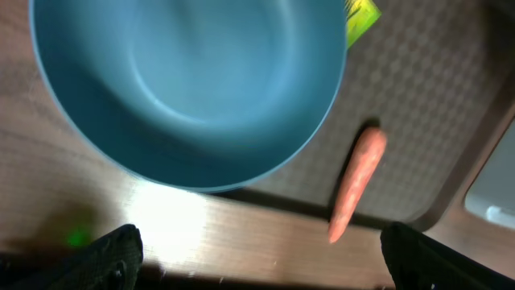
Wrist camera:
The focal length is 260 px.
<question>How far are the tips of the gripper jaws from the carrot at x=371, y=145?</question>
<answer>209 mm</answer>
